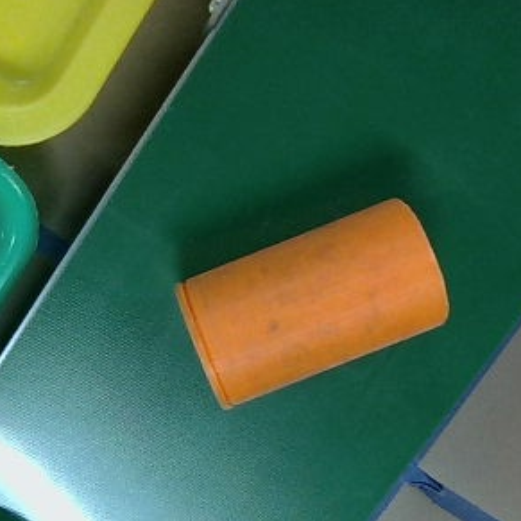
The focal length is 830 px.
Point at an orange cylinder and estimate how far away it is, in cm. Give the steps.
Pixel: (346, 289)
Edge pixels: (197, 348), (433, 254)
Apparent size = sqrt((433 - 197)^2 + (348 - 254)^2) = 254 px
Physical size ≈ 8.1 cm
Depth = focal length * physical size / apparent size = 830 * 8.1 / 254 = 26.5 cm
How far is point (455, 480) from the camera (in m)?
0.395
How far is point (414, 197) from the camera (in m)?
0.293
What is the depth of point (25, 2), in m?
0.325
